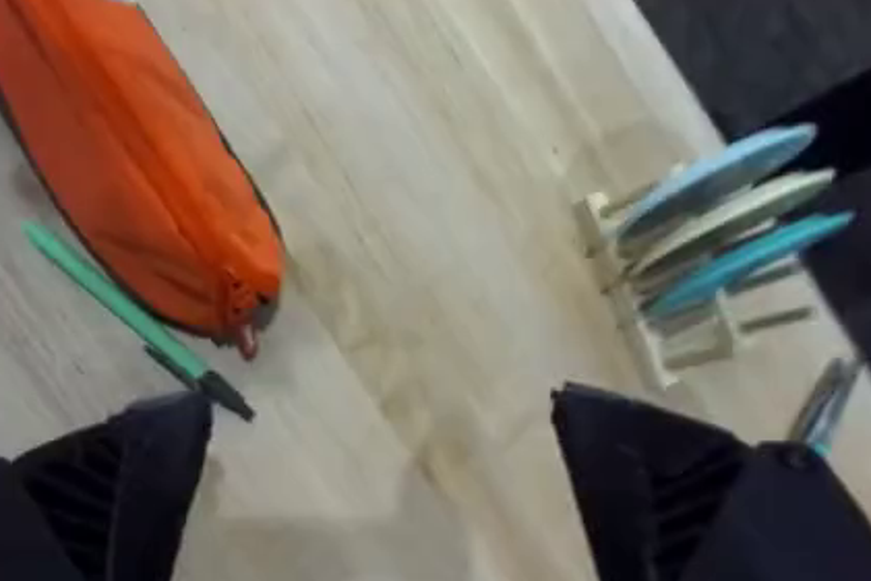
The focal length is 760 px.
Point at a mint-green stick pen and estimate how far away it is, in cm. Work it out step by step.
Location: (168, 348)
Endpoints: (24, 225), (248, 419)
Size in pixels = √((248 − 24)² + (419 − 225)²) = 296 px
Actual size ≈ 14.4 cm
Distance from the camera = focal length × actual size / size in pixels = 760 × 14.4 / 296 = 37.0 cm
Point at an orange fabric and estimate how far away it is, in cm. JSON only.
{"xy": [141, 170], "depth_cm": 30.7}
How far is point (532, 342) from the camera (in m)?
0.45
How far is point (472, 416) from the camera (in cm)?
43.5
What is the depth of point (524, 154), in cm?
47.1
